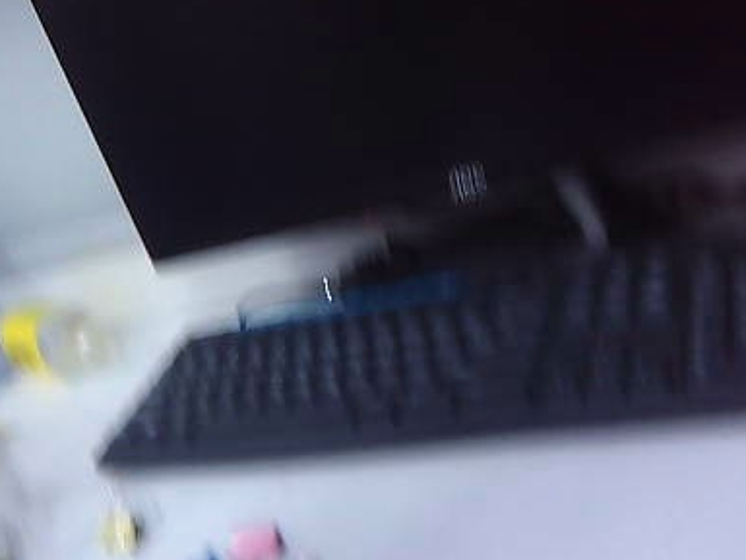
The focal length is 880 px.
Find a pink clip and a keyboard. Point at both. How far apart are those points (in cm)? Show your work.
Pink clip: pixel (254, 545), depth ≈ 42.7 cm
Keyboard: pixel (568, 334), depth ≈ 45.4 cm
Gap in the image plane ≈ 19.0 cm
Depth gap = 45.4 - 42.7 = 2.7 cm
Straight-line distance = sqrt(gap in the image plane^2 + depth gap^2) = sqrt(19.0^2 + 2.7^2) = 19.2 cm
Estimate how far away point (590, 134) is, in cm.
48.4
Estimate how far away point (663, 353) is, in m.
0.41
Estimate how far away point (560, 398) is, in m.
0.42
